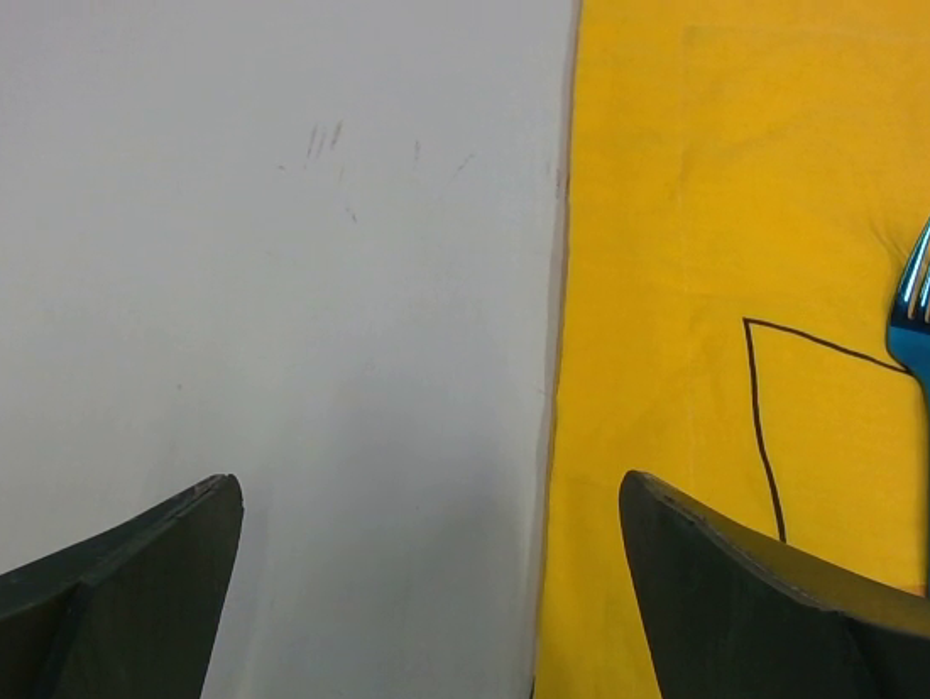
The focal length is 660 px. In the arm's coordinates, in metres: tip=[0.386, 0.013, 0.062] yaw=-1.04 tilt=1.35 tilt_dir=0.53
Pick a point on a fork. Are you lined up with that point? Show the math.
Fork: at (919, 320)
Where the gripper would land if lowered vertically: (423, 547)
Error right in the image ≈ 0.165 m
Error up in the image ≈ 0.077 m
Image right, in the arm's axes = (cos(yaw), sin(yaw)) = (cos(-1.04), sin(-1.04)) = (0.506, -0.862)
Image up, in the arm's axes = (-sin(yaw), cos(yaw)) = (0.862, 0.506)
Move = error right * image right + error up * image up = 0.165 * (0.506, -0.862) + 0.077 * (0.862, 0.506) = (0.150, -0.103) m
New position = tip + move = (0.386, 0.013) + (0.150, -0.103) = (0.536, -0.090) m
Distance to move = sqrt(0.150^2 + (-0.103)^2) = 0.182 m
Lined up (within 0.02 m)? 0.182 >= 0.02, so no
